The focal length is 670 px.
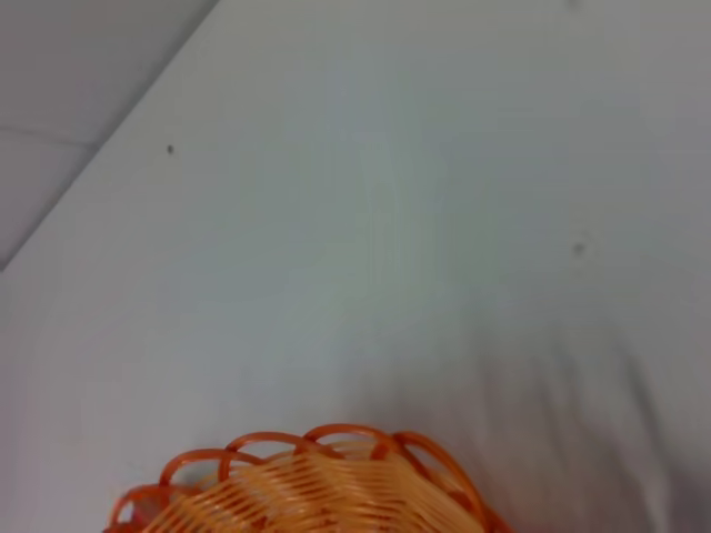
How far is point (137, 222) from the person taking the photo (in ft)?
1.529

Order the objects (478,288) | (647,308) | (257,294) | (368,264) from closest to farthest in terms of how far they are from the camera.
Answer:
(647,308) → (478,288) → (368,264) → (257,294)

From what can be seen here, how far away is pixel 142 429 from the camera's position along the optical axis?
435 mm

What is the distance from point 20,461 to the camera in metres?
0.614

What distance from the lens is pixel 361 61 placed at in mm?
300

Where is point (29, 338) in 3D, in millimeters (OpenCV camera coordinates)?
(-304, 64, 620)

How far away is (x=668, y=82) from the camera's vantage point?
0.197 m

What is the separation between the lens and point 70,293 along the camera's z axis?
55.1 centimetres

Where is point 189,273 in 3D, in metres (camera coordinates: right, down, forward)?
(-0.104, 0.003, 0.405)

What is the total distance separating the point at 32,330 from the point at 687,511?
0.580 metres

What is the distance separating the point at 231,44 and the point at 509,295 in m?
0.243

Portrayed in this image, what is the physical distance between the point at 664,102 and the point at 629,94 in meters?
0.012

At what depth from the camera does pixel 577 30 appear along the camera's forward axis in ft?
0.724

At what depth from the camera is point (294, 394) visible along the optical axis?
317mm

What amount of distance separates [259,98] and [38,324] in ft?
1.198

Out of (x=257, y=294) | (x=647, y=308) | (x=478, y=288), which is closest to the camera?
(x=647, y=308)

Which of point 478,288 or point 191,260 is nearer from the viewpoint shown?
point 478,288

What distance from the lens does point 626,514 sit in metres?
0.196

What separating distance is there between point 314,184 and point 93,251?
0.274 metres

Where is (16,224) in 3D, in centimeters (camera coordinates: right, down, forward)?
(-32.0, -4.0, 62.6)

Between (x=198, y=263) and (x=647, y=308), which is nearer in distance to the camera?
(x=647, y=308)

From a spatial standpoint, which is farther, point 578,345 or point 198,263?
point 198,263

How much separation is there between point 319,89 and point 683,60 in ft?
0.564
